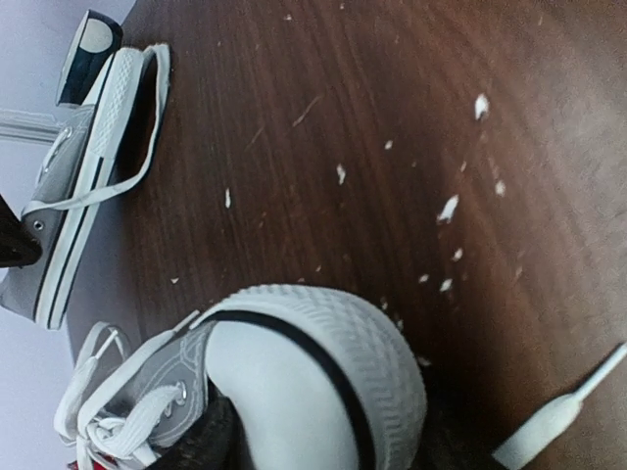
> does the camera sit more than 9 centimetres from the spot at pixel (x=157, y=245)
Yes
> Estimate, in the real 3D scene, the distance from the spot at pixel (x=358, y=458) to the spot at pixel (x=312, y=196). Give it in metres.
0.090 metres
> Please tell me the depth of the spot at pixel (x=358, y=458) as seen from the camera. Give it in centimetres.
6.5 centimetres
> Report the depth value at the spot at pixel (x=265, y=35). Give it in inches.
5.6 inches
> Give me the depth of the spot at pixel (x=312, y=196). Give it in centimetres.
12.3 centimetres
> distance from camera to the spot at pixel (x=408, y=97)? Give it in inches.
3.9 inches
